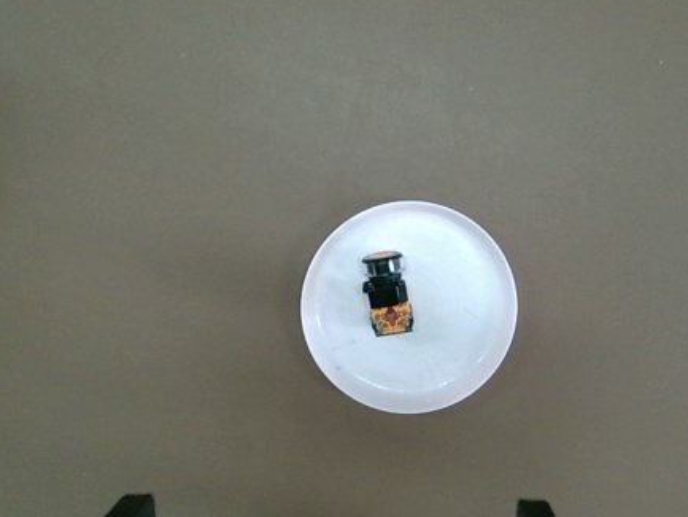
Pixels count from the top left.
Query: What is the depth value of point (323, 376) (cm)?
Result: 54.9 centimeters
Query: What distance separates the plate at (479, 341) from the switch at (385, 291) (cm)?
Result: 9.9 centimeters
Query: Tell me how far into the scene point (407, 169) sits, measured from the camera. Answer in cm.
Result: 52.5 centimeters
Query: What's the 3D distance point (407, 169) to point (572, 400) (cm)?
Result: 25.4 centimeters
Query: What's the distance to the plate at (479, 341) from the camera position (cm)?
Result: 53.2 centimeters
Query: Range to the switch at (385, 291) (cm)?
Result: 50.7 centimeters
